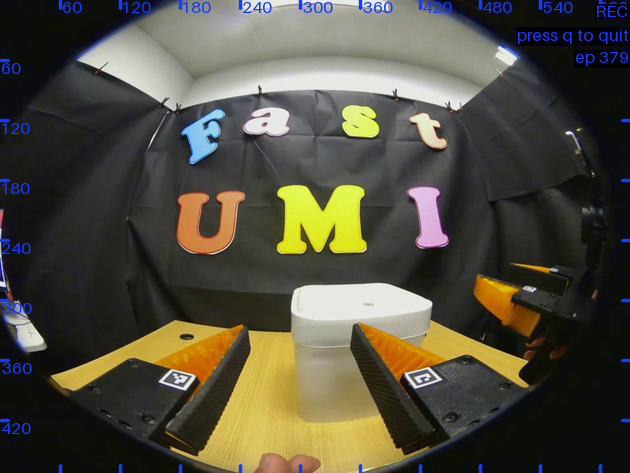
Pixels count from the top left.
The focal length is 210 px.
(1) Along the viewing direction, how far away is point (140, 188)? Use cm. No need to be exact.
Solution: 67
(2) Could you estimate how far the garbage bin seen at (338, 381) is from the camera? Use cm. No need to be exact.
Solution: 21
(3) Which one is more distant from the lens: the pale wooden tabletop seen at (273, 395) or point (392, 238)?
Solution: point (392, 238)
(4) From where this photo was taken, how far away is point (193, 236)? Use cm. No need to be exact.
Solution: 72
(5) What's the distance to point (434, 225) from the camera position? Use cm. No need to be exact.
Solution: 79
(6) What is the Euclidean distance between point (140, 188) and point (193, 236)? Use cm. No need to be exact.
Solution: 39
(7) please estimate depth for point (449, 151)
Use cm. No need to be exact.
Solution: 81
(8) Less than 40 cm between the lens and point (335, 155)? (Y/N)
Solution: N
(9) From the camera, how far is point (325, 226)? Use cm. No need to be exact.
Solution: 78
